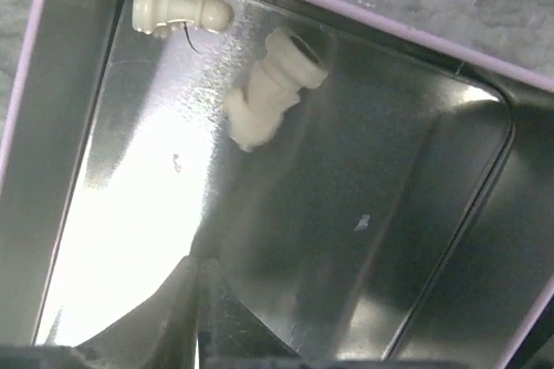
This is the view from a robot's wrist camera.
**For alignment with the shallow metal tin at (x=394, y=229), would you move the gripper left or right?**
The shallow metal tin at (x=394, y=229)? right.

